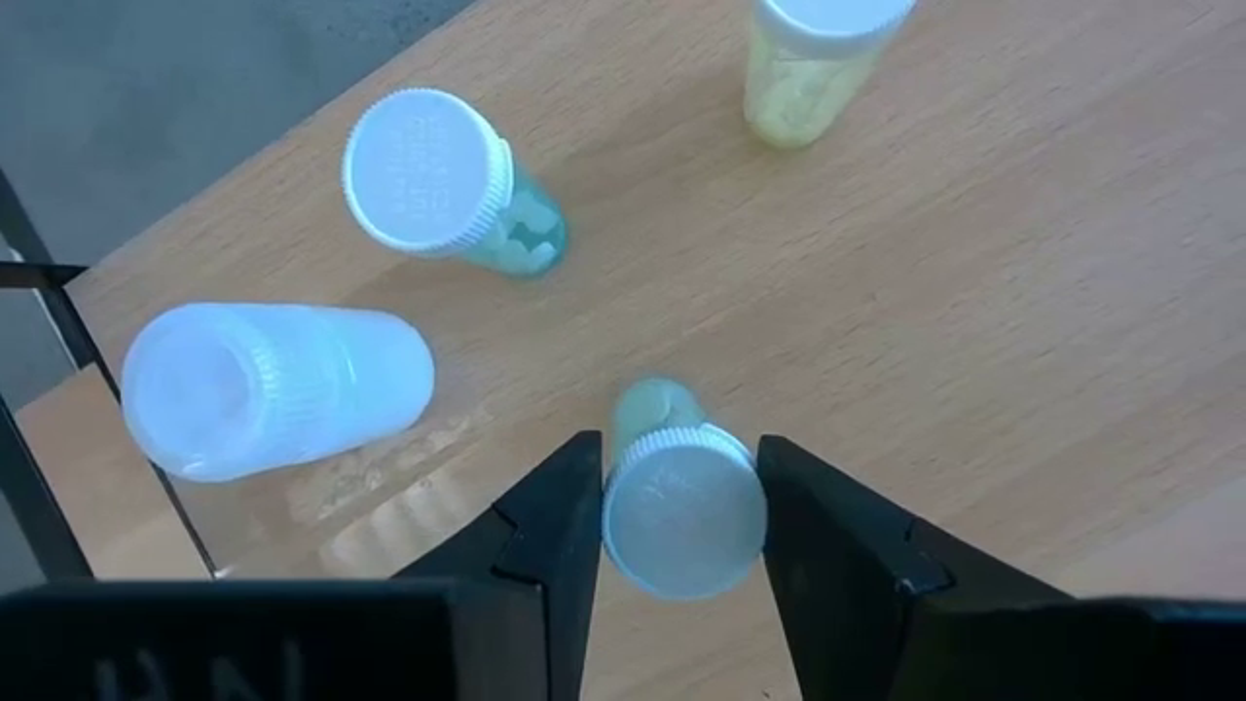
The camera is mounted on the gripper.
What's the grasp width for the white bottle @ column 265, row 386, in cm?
3.0 cm.

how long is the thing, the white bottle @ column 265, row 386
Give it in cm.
6.5 cm.

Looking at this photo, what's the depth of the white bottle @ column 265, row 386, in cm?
10.8 cm.

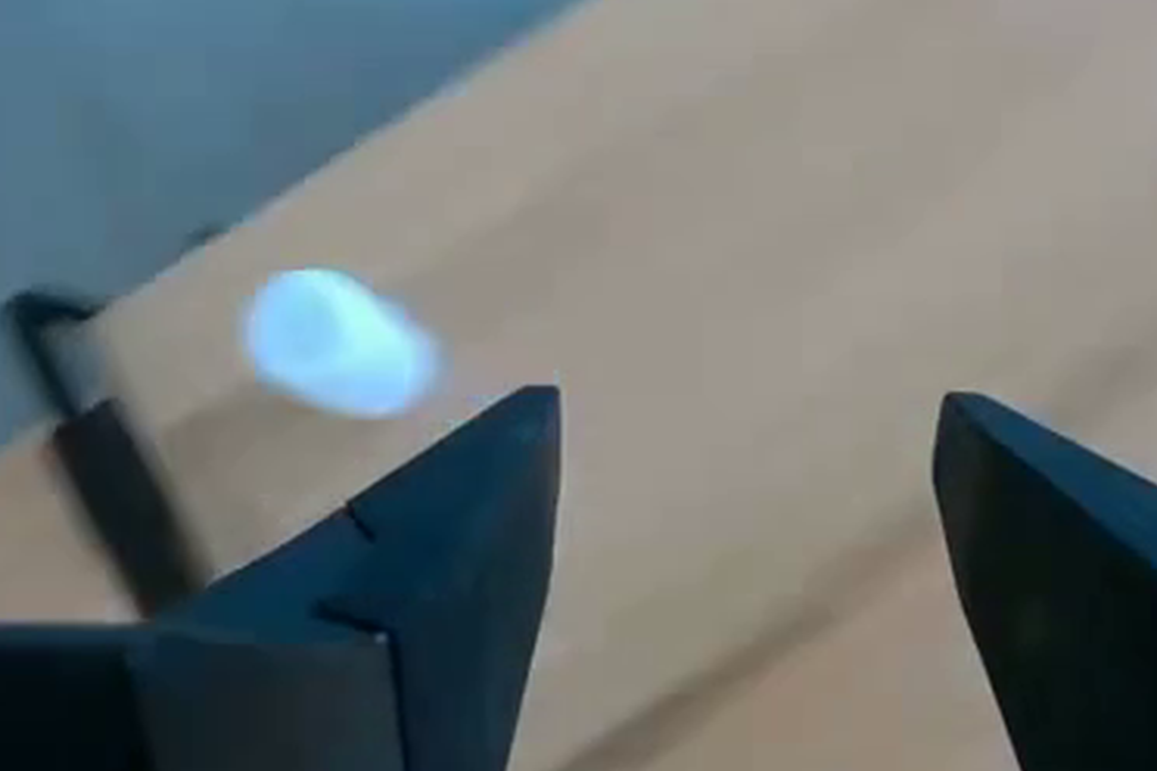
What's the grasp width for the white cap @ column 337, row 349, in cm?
3.4 cm.

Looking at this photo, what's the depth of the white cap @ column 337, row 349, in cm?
26.1 cm.

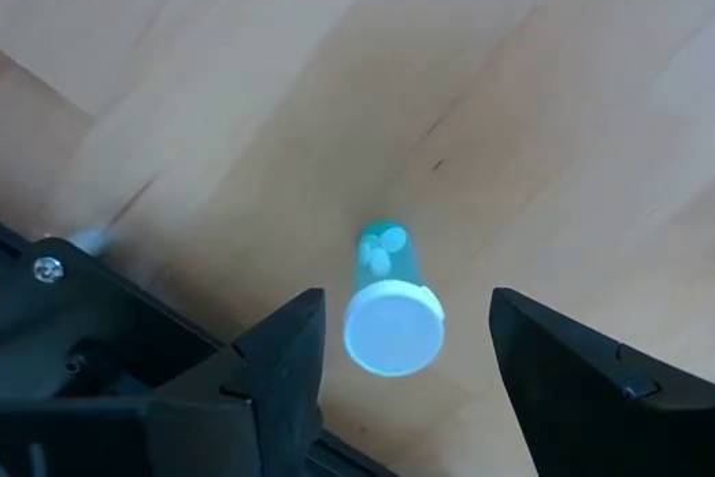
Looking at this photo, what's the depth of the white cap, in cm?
11.8 cm.

